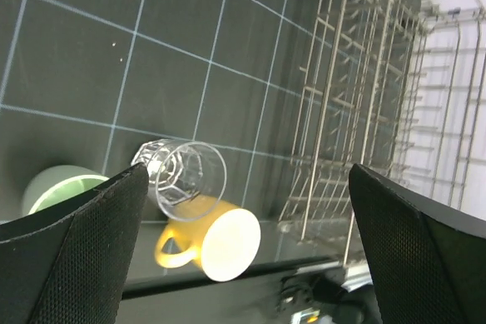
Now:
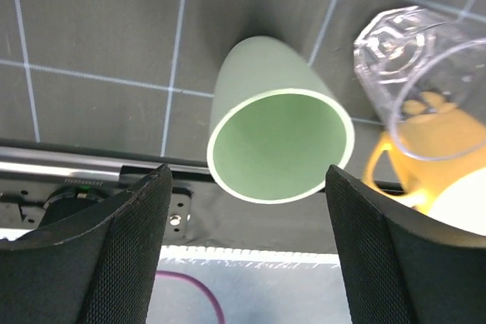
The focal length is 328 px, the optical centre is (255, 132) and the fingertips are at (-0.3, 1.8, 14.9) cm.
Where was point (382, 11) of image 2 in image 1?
[144, 143]
